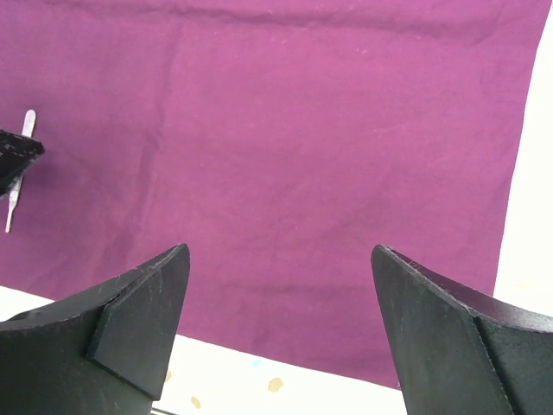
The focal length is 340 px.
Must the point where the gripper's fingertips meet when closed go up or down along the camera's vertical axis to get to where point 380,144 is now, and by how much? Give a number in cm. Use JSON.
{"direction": "up", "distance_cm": 7.5}

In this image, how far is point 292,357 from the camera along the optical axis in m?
0.29

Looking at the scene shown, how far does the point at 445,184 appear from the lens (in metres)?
0.28

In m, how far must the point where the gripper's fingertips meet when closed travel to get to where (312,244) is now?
0.14

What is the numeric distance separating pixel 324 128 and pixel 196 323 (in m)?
0.21

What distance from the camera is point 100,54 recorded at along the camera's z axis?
0.33m

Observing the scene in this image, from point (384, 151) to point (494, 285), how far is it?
5.46 inches

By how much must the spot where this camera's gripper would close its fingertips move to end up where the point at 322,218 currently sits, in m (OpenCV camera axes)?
(0.035, -0.013, 0.141)

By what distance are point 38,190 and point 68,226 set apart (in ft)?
0.17

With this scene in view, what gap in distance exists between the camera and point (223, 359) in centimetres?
30.0

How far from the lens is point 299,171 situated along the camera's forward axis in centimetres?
29.5

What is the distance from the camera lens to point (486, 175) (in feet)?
0.89

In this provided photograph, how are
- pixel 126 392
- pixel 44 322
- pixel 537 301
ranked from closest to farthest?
pixel 44 322, pixel 126 392, pixel 537 301

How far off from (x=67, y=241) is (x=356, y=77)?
1.016 feet

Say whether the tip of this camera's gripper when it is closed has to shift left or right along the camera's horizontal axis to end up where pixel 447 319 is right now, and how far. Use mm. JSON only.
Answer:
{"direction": "right", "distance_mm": 42}

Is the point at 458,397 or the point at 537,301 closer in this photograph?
the point at 458,397

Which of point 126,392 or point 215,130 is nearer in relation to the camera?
point 126,392

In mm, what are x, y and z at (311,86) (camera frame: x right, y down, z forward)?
(24, -110, 296)

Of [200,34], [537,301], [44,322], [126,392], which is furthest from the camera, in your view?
[200,34]

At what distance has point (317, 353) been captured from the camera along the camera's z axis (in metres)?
0.29

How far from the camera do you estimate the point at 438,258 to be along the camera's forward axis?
275 millimetres

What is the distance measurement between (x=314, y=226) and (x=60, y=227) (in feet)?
0.81

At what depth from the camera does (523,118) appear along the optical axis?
0.27m

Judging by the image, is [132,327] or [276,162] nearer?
[132,327]

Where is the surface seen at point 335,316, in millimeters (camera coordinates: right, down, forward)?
(44, 87, 286)

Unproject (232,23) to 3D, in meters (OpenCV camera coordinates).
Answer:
(-0.046, -0.173, 0.309)

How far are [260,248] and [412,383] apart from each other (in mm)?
203
